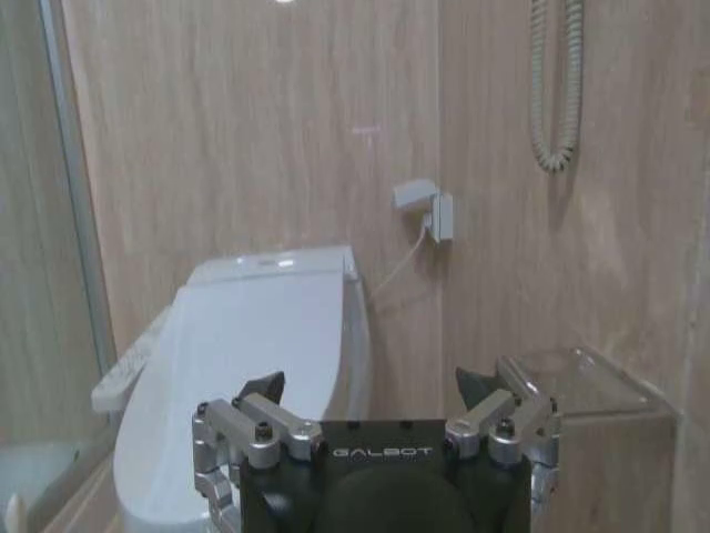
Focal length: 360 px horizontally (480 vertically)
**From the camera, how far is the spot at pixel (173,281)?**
Looks like 1.097 m.

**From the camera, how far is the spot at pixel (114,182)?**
Looks like 1.065 m.

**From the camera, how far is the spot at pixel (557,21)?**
Looks like 0.455 m.

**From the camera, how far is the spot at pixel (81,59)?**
Looks like 1.025 m.

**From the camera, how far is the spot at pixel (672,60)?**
Looks like 0.320 m.

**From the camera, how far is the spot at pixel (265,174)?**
Looks like 1.081 m.

